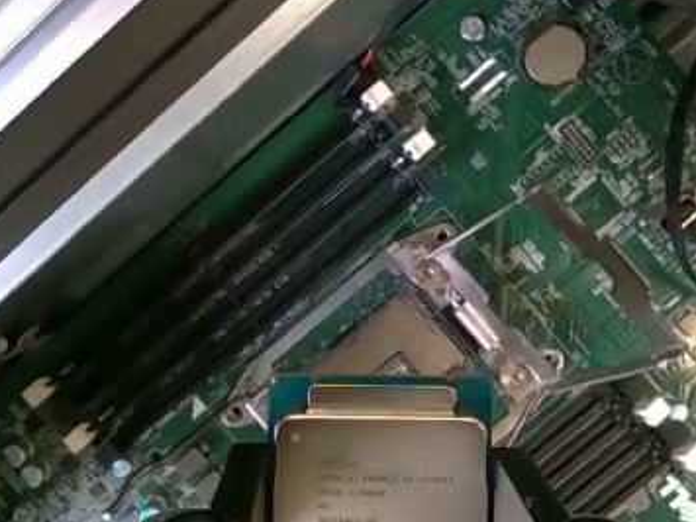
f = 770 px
the spot at <42, 152> z distance from camera (m):
0.111
farther of the spot at <402, 101> and the spot at <79, 120>:
spot at <402, 101>
range to the spot at <210, 250> (m):
0.266
the spot at <542, 340> range from camera (m):
0.271
